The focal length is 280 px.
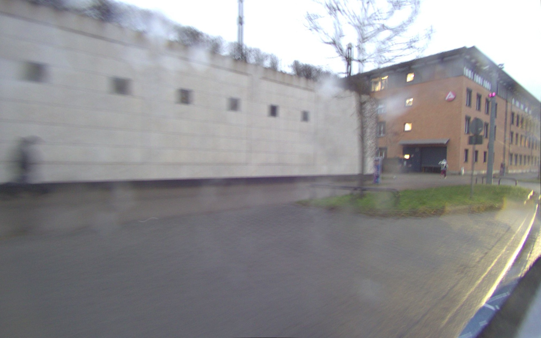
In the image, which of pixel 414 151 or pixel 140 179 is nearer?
pixel 140 179

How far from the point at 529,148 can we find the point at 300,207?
66906mm

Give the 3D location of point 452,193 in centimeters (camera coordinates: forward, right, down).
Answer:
(1100, 731, 103)

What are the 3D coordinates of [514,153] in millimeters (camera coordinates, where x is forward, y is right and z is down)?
(47540, 42116, -2024)

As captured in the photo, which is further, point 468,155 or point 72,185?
point 468,155

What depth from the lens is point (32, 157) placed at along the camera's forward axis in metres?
7.59

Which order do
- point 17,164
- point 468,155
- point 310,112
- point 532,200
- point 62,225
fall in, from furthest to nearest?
point 468,155 > point 310,112 > point 532,200 > point 62,225 > point 17,164

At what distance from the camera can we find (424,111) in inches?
1377

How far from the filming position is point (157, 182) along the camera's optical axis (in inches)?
433

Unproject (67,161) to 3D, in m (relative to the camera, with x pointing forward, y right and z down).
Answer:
(9.26, -6.59, -0.13)

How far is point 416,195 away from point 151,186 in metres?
9.82

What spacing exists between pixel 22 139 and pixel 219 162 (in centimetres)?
684

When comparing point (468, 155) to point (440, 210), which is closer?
point (440, 210)

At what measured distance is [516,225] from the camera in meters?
6.92

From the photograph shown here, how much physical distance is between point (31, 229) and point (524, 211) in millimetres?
15492

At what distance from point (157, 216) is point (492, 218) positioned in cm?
1096

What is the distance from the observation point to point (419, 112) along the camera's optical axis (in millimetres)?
35413

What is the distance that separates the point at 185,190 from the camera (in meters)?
10.1

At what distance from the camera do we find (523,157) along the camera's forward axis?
52331 millimetres

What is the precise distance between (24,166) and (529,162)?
74.4m

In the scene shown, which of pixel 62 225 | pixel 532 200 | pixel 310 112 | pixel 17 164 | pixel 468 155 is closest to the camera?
pixel 17 164

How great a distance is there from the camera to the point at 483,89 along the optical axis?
35332mm

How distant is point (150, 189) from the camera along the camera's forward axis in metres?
9.94
